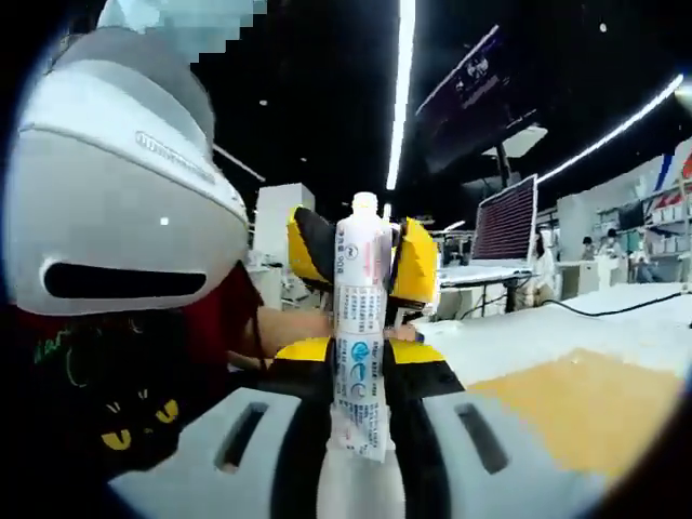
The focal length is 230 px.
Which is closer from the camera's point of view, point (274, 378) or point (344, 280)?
point (274, 378)

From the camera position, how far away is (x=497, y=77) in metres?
0.457

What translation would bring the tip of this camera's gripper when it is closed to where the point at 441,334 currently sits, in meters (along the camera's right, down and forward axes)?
(0.164, 0.130, 0.283)

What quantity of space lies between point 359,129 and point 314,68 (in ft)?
4.112

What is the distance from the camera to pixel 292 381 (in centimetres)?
7.2

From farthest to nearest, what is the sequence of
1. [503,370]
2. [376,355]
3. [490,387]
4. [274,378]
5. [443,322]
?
[443,322]
[503,370]
[490,387]
[376,355]
[274,378]

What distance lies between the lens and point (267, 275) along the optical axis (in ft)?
11.195

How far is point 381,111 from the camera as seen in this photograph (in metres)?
2.730

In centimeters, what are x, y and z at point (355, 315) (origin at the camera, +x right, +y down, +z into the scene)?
(0.0, 3.4, 10.4)

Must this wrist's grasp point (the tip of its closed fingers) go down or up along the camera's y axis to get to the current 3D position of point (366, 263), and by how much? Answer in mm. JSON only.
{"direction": "up", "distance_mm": 46}

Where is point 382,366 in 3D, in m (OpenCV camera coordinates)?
(0.014, 0.062, 0.103)

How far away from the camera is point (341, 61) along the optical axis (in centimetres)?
191.5

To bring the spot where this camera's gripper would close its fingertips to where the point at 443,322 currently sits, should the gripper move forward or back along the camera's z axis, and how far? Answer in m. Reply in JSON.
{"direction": "forward", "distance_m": 0.372}

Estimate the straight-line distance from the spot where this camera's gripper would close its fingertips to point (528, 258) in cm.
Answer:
51.4

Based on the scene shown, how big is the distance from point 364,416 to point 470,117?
83.6 centimetres

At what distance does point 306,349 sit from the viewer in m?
0.097

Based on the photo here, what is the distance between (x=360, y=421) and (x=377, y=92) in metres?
3.022

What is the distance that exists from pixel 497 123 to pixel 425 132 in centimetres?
40.2

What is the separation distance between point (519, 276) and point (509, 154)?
3419 millimetres

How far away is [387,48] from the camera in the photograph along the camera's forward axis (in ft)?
5.626

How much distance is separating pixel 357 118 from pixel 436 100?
2416mm

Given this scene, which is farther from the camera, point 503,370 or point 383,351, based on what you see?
point 503,370

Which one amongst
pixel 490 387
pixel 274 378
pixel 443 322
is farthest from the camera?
pixel 443 322

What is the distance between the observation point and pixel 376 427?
0.316ft

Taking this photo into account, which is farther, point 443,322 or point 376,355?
point 443,322

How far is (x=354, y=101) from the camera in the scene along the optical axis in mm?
2544

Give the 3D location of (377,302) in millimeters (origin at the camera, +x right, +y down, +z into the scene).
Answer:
(11, 29, 107)
